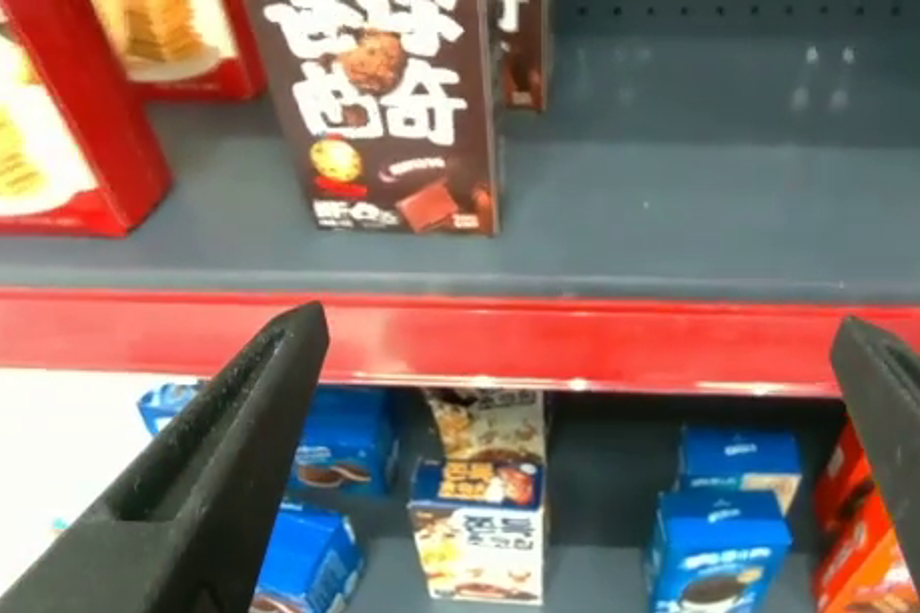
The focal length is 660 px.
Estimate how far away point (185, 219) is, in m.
0.323
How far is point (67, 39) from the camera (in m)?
0.269
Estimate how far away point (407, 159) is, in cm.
27.9
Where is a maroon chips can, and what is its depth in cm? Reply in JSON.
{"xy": [377, 63], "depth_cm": 25.0}
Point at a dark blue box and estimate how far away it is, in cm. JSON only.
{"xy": [720, 539], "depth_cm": 51.7}
